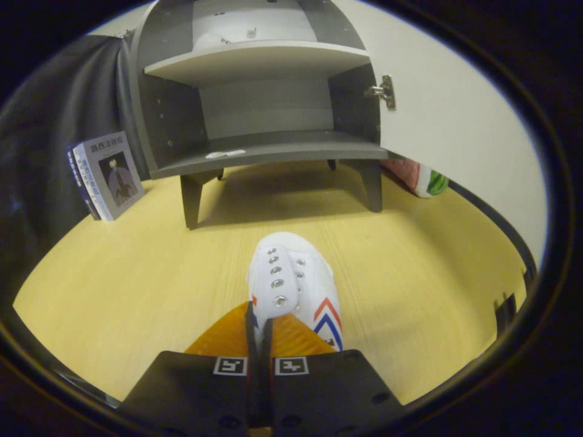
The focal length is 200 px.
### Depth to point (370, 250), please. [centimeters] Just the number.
25.5

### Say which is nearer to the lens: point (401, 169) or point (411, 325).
point (411, 325)

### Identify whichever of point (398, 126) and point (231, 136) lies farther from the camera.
point (231, 136)

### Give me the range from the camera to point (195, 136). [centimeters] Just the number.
35.3

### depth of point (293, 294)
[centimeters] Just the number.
13.3

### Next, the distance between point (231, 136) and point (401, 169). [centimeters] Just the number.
41.4

